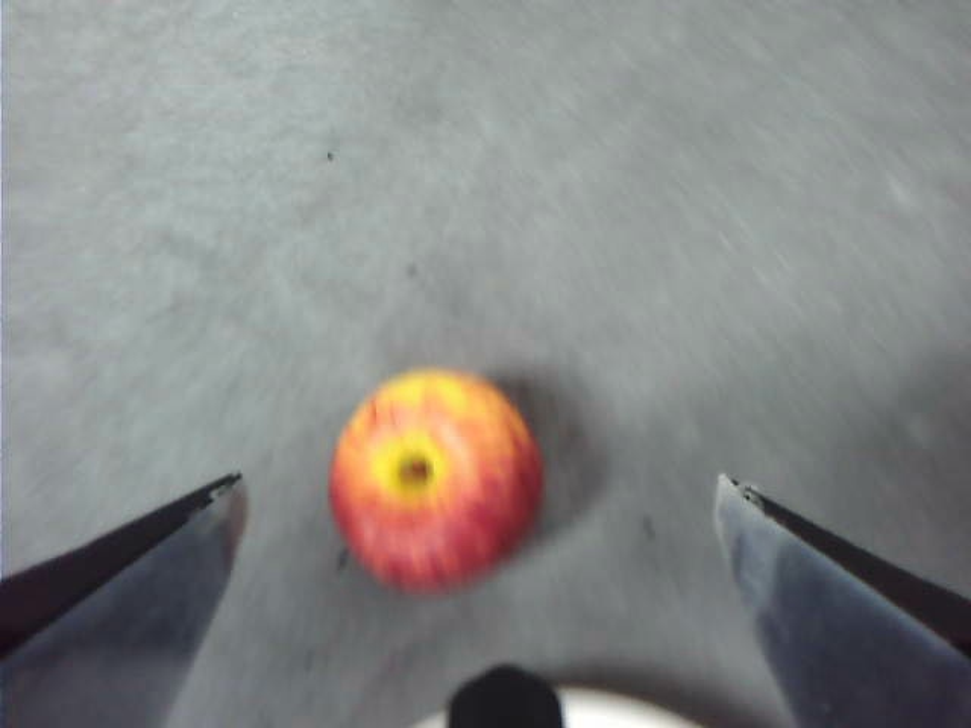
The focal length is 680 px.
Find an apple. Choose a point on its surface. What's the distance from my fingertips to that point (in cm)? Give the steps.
Where the fingertips would meet: pixel (496, 494), depth ≈ 13.4 cm
Apple: pixel (436, 466), depth ≈ 21.1 cm
Forward = object depth - fingertip depth = 21.1 - 13.4 = 7.7 cm
Right of the fingertips ≈ -1.9 cm
Down from the fingertips ≈ 0.6 cm
Total distance = √(forward² + right² + down²) = √(7.7² + (-1.9)² + 0.6²) = 8.0 cm
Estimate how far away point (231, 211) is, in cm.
31.7
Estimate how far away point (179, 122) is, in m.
0.334
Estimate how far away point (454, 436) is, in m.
0.211
